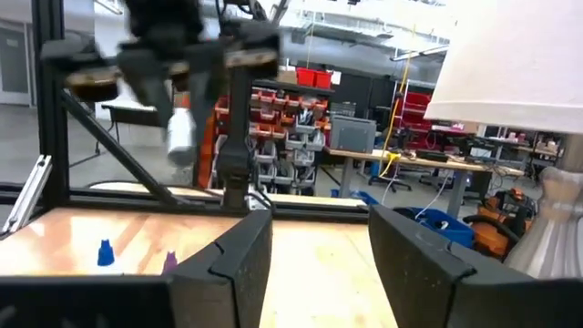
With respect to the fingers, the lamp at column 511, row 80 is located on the right.
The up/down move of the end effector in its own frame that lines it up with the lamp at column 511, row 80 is 4 centimetres up.
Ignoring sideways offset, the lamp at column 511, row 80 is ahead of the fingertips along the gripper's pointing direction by 11 centimetres.
